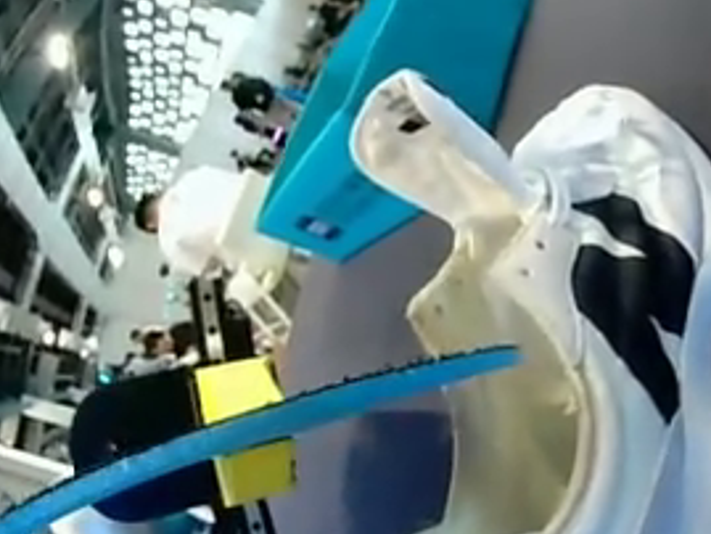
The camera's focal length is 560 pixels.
Query: Need depth of the spot at pixel (199, 48) from the camera. In centimetres, please. Leave out the unit.
Result: 711.6
Query: which one is more distant the spot at pixel (228, 268) or the spot at pixel (350, 527)
Result: spot at pixel (228, 268)
Query: Which is farther from the spot the photo was taken from, the spot at pixel (450, 339) or the spot at pixel (114, 477)?
Result: spot at pixel (450, 339)
Query: How much distance separates the camera from the spot at pixel (144, 112)? In centimetres, please. Leave out the unit.
Result: 759.0
